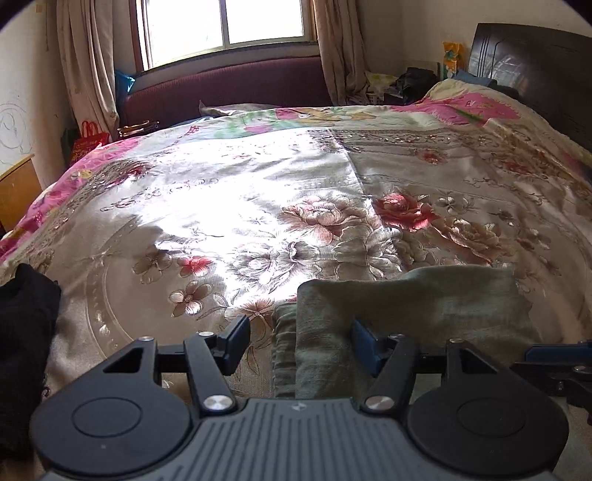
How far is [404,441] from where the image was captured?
45mm

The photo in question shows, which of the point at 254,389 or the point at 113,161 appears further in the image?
the point at 113,161

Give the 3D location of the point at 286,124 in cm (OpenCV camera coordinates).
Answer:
(-3.7, -42.5, 80.1)

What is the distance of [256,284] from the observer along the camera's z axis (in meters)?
0.243

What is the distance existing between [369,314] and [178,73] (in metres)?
2.283

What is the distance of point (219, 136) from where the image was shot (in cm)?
76.5

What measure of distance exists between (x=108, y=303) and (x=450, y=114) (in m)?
1.026

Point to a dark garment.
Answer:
[26,333]

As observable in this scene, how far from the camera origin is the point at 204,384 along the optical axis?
0.218ft

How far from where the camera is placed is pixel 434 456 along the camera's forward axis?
38mm

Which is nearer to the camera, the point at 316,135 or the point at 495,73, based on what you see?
the point at 316,135

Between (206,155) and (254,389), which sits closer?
(254,389)

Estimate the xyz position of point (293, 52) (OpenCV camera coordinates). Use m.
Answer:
(-0.036, -1.593, 1.699)

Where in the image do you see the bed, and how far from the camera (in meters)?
(229, 207), 0.375 meters

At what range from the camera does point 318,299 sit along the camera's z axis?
0.500 ft

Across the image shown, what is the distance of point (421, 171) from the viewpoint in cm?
47.4

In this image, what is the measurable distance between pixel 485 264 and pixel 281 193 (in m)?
0.296

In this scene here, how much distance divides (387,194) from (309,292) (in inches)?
11.39

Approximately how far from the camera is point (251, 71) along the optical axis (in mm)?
1654
